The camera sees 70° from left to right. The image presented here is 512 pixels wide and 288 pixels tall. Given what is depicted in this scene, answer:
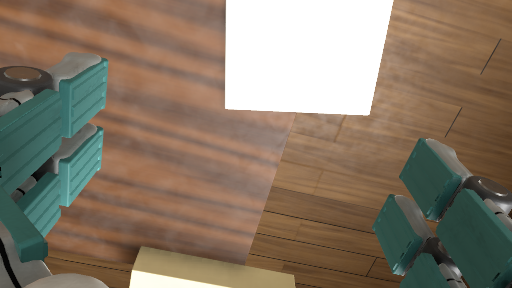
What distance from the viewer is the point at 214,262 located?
0.70 metres

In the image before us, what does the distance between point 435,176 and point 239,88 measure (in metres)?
0.43

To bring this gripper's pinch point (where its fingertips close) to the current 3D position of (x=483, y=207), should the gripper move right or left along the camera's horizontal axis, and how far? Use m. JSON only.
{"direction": "right", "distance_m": 0.066}

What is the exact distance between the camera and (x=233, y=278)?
676 mm

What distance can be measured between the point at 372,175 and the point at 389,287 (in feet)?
2.24

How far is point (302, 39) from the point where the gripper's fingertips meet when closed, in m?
0.39

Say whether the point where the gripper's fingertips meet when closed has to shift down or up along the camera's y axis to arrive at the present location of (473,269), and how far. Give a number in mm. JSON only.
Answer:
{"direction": "down", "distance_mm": 32}

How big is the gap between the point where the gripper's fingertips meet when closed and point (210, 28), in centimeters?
39.4

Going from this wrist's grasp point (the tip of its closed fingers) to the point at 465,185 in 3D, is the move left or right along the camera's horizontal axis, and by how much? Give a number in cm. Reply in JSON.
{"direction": "right", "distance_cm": 6.8}

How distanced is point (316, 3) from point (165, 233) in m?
0.47

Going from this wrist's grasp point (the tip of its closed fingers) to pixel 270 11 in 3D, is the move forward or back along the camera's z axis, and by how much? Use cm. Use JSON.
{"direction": "forward", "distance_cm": 33.8}

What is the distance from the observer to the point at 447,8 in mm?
1202

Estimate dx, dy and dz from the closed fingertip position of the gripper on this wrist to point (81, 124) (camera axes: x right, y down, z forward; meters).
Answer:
(-0.057, -0.010, -0.029)

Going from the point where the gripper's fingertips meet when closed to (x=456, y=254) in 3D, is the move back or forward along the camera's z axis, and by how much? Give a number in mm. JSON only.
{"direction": "back", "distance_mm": 39}

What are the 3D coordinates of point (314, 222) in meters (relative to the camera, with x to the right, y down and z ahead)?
(0.258, 0.346, 1.622)

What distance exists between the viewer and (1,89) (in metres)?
0.10

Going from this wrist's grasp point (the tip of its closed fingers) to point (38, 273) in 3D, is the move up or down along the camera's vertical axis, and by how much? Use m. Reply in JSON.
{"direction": "down", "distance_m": 0.017}

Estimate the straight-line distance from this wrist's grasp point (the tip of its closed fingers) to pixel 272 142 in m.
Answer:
0.44

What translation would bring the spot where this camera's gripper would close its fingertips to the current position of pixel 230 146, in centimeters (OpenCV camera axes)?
(-4.1, 0.1, 44.0)

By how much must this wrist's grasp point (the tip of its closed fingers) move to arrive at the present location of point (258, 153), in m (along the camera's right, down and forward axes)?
(0.004, 0.012, 0.446)
